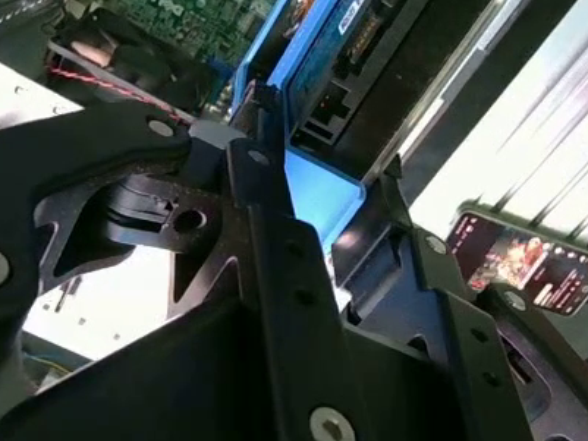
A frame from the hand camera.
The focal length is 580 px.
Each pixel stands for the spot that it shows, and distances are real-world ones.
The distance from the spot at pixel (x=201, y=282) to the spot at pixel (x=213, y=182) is 0.021 metres.
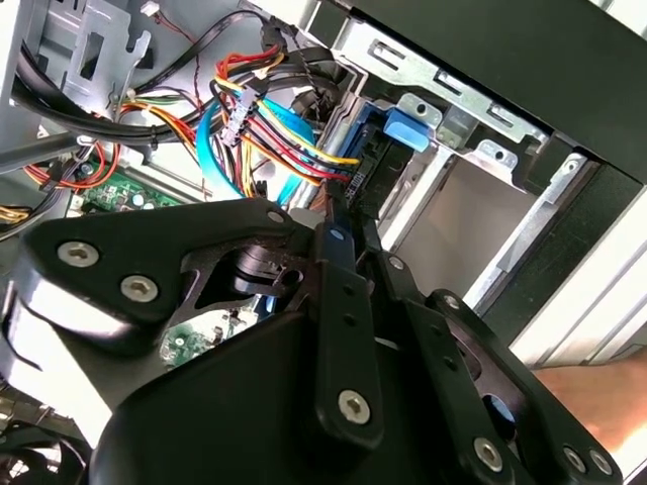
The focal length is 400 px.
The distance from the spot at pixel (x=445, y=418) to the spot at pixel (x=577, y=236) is 0.117 metres.
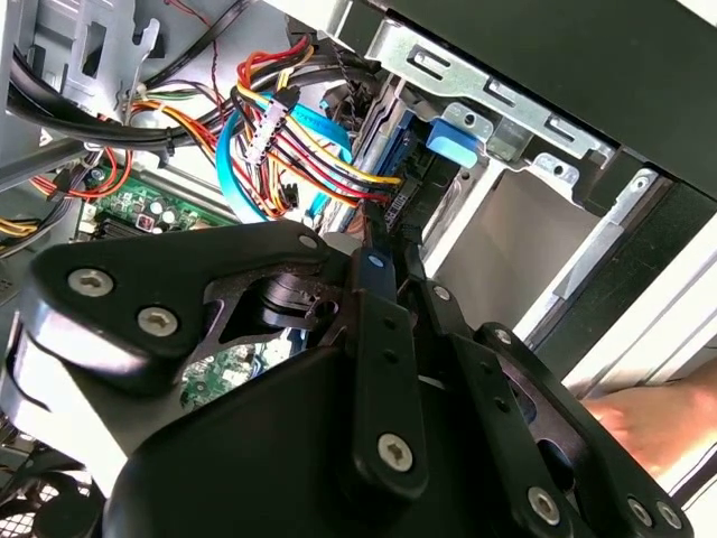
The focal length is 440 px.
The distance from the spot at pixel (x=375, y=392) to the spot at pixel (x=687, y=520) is 0.065 metres.
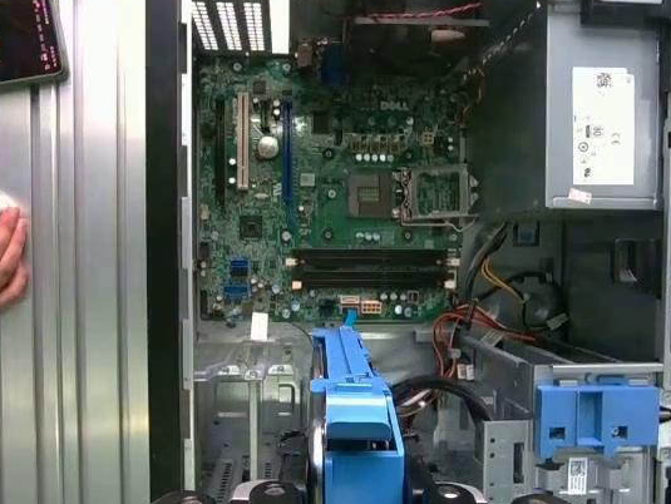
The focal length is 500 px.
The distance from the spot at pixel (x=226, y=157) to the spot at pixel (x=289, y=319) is 0.160 metres.
